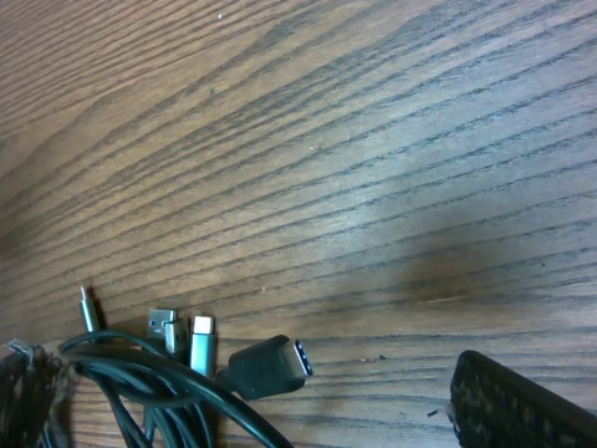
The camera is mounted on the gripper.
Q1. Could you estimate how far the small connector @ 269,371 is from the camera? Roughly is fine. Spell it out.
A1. four inches

